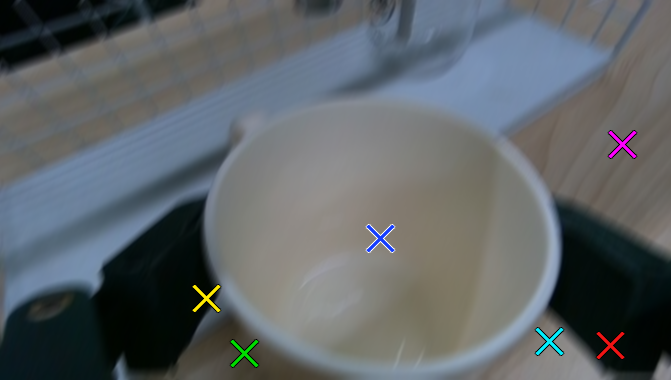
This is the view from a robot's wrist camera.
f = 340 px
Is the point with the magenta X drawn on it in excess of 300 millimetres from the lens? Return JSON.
{"result": false}
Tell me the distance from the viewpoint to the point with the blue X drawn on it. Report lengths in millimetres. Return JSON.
{"result_mm": 139}
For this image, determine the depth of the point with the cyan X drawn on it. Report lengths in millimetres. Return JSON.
{"result_mm": 155}
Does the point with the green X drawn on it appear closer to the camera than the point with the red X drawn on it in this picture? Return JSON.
{"result": false}
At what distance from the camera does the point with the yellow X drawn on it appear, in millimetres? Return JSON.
{"result_mm": 83}
